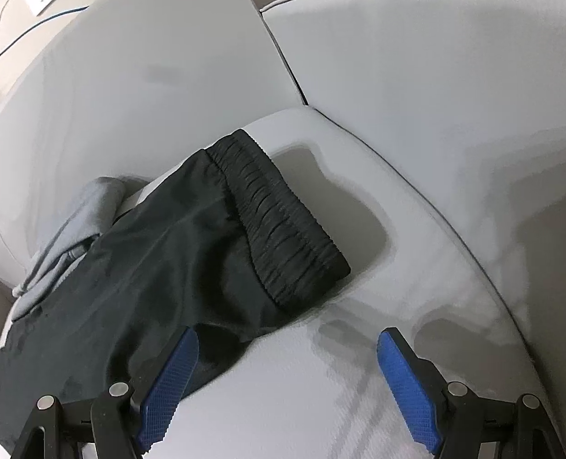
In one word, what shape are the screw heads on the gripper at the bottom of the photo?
Round

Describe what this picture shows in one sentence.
A dark garment with a gathered elastic waistband lies on a pale, smooth surface, with another piece of fabric to the left and two gripper fingers at the bottom edge.

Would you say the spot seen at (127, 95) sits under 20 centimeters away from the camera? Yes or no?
no

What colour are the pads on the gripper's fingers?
The pads on the gripper's fingers are blue.

